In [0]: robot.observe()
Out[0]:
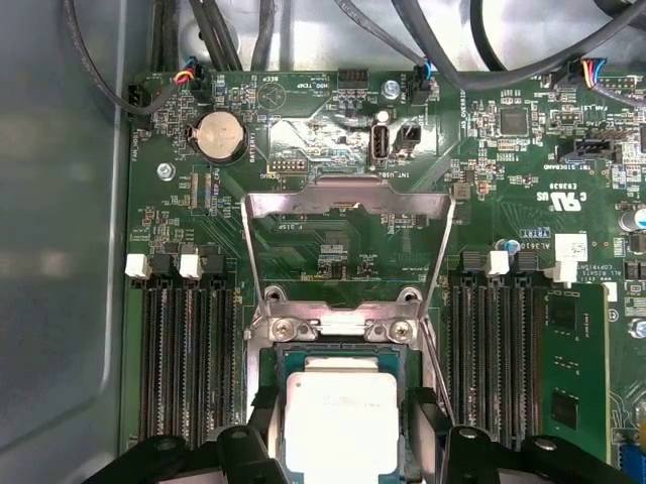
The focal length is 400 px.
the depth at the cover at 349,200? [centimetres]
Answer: Approx. 16.4 centimeters
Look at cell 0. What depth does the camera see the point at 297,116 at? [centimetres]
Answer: Approx. 16.9 centimeters
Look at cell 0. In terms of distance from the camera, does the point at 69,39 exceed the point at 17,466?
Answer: Yes
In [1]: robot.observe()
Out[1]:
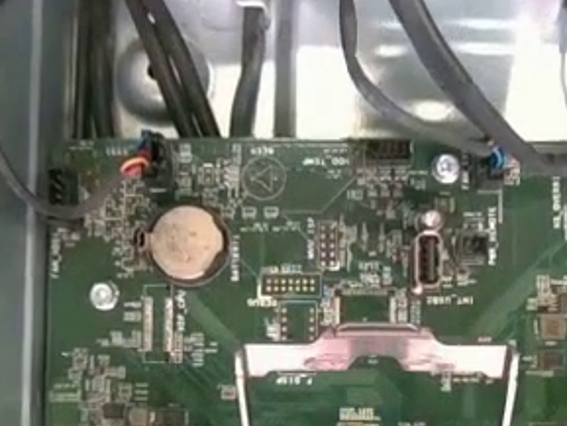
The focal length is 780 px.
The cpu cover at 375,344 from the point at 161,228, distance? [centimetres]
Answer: Approx. 6.6 centimeters
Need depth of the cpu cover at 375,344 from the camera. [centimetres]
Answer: Approx. 20.5 centimeters
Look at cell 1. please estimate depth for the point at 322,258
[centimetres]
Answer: Approx. 21.5 centimeters
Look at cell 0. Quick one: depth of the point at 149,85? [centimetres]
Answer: Approx. 17.1 centimeters
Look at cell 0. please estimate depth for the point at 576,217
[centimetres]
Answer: Approx. 16.4 centimeters
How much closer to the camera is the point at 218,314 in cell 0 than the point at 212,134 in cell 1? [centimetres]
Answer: 7.4 centimeters
